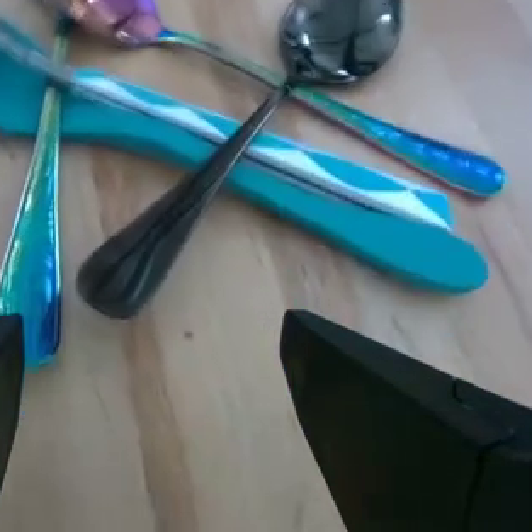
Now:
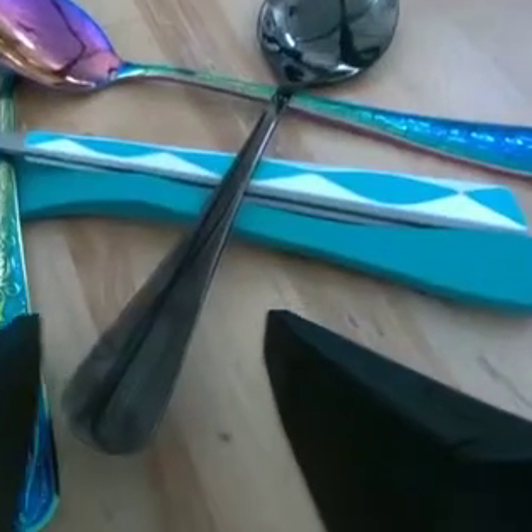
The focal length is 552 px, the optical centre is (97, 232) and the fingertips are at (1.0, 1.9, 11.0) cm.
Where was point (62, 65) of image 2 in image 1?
[115, 19]
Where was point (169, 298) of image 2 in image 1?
[169, 218]
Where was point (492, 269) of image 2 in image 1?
[417, 251]
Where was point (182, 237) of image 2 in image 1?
[184, 179]
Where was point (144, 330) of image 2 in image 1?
[142, 239]
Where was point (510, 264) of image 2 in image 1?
[431, 251]
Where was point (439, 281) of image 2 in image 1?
[375, 253]
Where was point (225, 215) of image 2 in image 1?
[223, 167]
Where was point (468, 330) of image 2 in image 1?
[388, 294]
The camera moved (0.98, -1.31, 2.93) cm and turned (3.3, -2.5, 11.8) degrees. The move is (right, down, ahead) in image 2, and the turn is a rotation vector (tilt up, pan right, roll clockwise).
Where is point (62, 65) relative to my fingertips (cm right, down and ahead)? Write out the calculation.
In image 1: (115, 19)
Lens distortion: small
With the camera's turn undone = (115, 19) rotated by (-3.3, 2.5, -11.8) degrees = (98, 53)
Disparity in x = 98 − 62 = 36 px
Pixels from centre = 98 − 97 = 1 px
Depth = (focal length × move right − pixels from centre × move ahead) ÷ disparity = (552 × 0.98 − 1 × 2.93) ÷ 36 = (540.96 − 2.93) ÷ 36 = 538.03 ÷ 36 = 14.9 cm
Right of the camera = (x − centre x) × depth ÷ focal length = (62 − 97) × 14.9 ÷ 552 = -0.9 cm
Down from the camera = (y − centre y) × depth ÷ focal length = (65 − 232) × 14.9 ÷ 552 = -4.5 cm
Offset = (right, down, depth) − fingertips = (-0.9, -4.5, 14.9) − (1.0, 1.9, 11.0) = (-1.9, -6.4, 3.9) cm
Between the fingers? no
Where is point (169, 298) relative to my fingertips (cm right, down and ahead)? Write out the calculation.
In image 1: (169, 218)
Lens distortion: small
With the camera's turn undone = (169, 218) rotated by (-3.3, 2.5, -11.8) degrees = (192, 233)
Disparity in y = 233 − 298 = -65 px
Pixels from centre = 233 − 232 = 1 px
Depth = (focal length × move down − pixels from centre × move ahead) ÷ disparity = (552 × (-1.31) − 1 × 2.93) ÷ (-65) = (-723.12 − 2.93) ÷ (-65) = -726.05 ÷ (-65) = 11.2 cm
Right of the camera = (x − centre x) × depth ÷ focal length = (169 − 97) × 11.2 ÷ 552 = 1.5 cm
Down from the camera = (y − centre y) × depth ÷ focal length = (298 − 232) × 11.2 ÷ 552 = 1.3 cm
Offset = (right, down, depth) − fingertips = (1.5, 1.3, 11.2) − (1.0, 1.9, 11.0) = (0.5, -0.6, 0.2) cm
Between the fingers? yes
